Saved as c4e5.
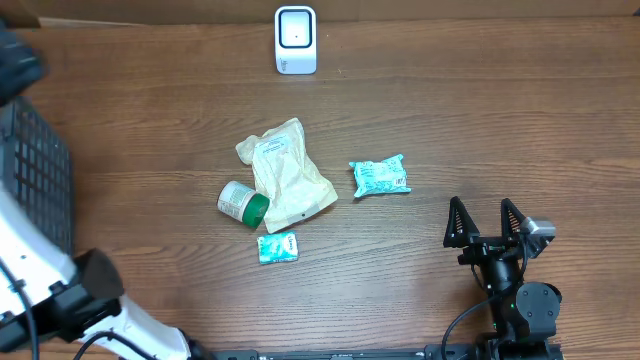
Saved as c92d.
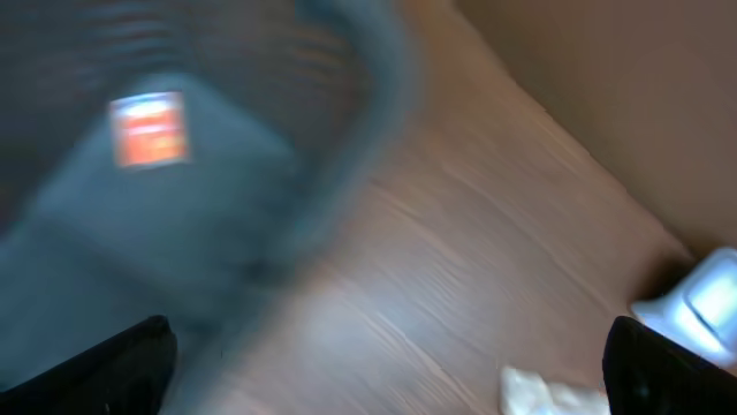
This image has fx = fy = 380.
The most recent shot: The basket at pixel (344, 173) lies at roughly 47.9 centimetres from the camera.
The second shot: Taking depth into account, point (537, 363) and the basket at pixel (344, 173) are 35.1 centimetres apart.
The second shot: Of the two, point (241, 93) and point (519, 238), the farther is point (519, 238).
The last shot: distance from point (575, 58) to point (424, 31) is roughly 20.5 centimetres
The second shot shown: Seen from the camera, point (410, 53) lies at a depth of 52.5 centimetres.
